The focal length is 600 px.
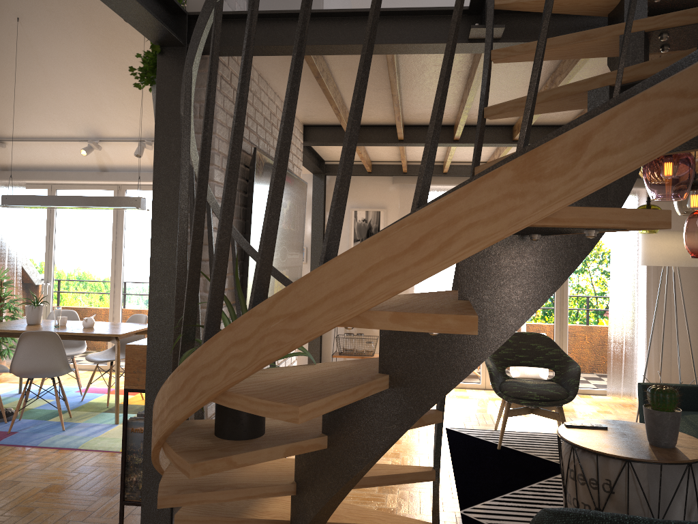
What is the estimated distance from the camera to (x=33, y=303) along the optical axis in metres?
5.52

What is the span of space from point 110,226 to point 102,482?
416 centimetres

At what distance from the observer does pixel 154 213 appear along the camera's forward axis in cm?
263

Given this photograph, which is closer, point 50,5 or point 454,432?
point 454,432

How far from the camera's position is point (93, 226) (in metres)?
7.36

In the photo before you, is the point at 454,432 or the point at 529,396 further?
the point at 454,432

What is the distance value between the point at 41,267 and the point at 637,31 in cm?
728

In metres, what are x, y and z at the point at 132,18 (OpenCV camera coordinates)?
(-0.84, -0.84, 2.34)

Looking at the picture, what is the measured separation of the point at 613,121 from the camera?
1.22 meters

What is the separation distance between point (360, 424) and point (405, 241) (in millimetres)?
790

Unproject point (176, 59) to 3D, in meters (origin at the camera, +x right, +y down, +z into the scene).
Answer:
(-0.76, -0.77, 2.64)

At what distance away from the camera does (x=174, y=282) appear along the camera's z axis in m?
2.61

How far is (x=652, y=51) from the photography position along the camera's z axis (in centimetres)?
215

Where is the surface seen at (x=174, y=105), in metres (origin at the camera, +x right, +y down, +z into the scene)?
(-0.76, -0.57, 2.63)

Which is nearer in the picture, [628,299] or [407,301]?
[407,301]

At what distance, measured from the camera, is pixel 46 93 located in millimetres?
6317

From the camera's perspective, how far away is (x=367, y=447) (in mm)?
1798

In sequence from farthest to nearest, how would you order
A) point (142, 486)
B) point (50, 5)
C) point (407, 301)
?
point (50, 5), point (142, 486), point (407, 301)

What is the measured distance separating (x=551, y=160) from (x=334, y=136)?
12.3ft

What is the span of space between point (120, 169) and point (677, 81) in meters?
6.72

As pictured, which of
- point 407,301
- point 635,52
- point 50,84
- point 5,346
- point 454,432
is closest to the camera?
point 407,301

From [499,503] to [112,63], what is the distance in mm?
5182

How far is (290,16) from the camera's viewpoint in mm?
2630
